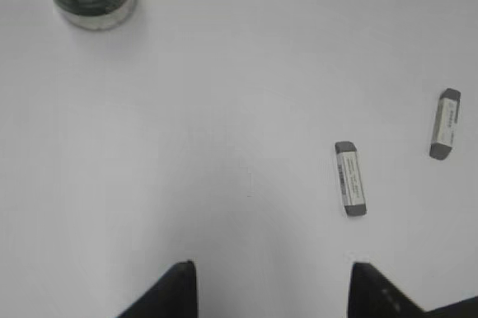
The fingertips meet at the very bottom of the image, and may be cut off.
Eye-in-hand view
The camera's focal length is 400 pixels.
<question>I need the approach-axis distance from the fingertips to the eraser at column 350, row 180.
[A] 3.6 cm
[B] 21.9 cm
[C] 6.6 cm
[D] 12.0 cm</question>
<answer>[B] 21.9 cm</answer>
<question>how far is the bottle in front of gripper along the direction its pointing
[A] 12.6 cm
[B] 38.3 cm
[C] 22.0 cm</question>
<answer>[C] 22.0 cm</answer>
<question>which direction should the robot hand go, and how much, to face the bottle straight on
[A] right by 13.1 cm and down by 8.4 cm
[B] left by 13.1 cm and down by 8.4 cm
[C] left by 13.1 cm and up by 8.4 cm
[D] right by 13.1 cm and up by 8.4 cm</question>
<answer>[C] left by 13.1 cm and up by 8.4 cm</answer>
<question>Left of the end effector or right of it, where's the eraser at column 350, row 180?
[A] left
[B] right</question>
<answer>[B] right</answer>
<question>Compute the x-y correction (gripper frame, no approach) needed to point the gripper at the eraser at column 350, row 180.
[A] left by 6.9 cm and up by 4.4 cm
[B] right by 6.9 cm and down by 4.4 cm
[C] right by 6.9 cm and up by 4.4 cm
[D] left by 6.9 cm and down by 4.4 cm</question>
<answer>[B] right by 6.9 cm and down by 4.4 cm</answer>
